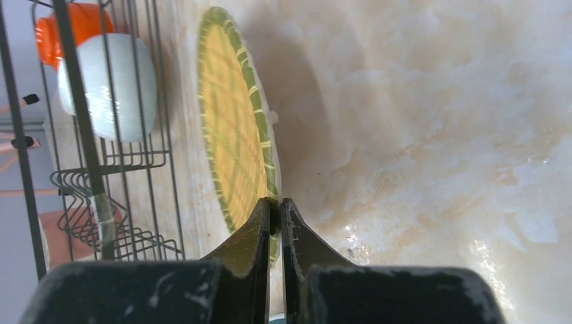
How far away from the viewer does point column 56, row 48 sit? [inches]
Point column 56, row 48 sits about 13.1 inches away.
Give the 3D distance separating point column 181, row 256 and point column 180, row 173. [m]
It's about 0.105 metres.
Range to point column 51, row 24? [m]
Point column 51, row 24 sits about 0.331 metres away.
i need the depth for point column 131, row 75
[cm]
It's roughly 28.1 centimetres from the lens.
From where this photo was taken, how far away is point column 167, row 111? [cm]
33.9 centimetres, roughly.
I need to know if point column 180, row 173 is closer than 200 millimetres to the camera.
No
